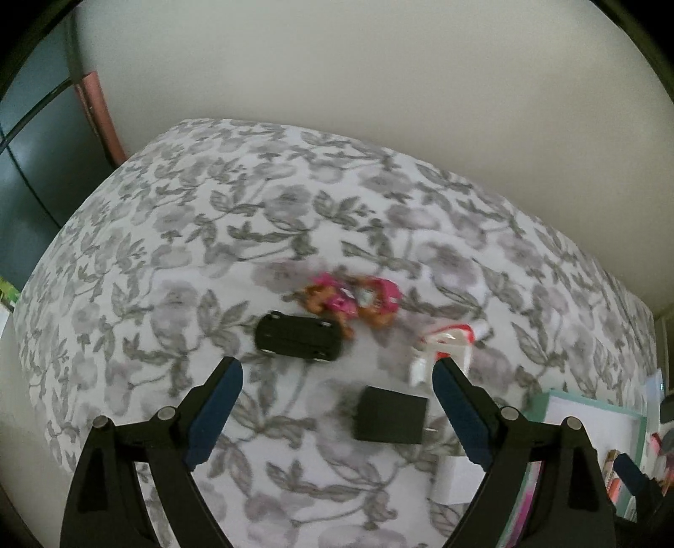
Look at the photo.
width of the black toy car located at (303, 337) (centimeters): 3.3
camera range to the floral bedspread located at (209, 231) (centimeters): 29.2
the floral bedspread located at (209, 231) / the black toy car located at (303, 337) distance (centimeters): 19.5
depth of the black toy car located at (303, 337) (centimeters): 20.2
